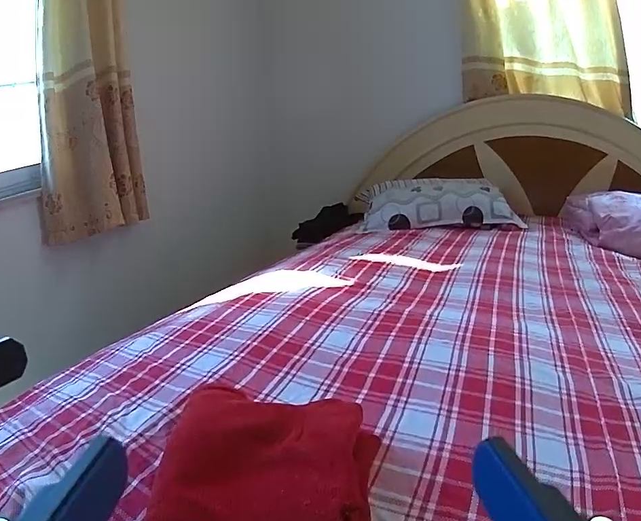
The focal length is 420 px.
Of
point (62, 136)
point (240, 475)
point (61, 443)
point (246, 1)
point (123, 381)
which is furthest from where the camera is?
point (246, 1)

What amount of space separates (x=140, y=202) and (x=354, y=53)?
4.244ft

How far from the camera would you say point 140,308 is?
63.56 inches

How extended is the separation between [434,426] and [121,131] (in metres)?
1.409

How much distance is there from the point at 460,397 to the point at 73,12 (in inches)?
63.02

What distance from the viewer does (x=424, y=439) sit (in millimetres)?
429

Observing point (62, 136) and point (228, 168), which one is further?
point (228, 168)

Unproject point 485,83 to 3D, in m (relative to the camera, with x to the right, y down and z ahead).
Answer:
(0.751, -0.828, 1.678)

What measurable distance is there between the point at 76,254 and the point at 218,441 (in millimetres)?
1296

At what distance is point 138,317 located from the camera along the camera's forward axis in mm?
1602

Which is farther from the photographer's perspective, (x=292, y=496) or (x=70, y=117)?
(x=70, y=117)

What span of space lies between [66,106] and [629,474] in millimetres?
1666

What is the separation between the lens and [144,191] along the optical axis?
1.487 meters

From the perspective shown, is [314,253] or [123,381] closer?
[123,381]

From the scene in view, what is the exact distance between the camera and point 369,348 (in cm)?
65.3

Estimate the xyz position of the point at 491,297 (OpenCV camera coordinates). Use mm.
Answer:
(366, 69, 838)

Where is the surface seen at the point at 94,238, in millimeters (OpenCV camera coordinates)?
(-848, -109, 1416)

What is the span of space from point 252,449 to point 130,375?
0.334 m

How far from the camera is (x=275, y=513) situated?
0.269 m

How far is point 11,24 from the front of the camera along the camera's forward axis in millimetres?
1031

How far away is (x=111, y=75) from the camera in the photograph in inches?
50.04

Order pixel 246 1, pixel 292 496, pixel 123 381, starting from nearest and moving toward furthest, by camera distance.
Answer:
pixel 292 496, pixel 123 381, pixel 246 1

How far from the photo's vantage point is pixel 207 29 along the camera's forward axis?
1.808m
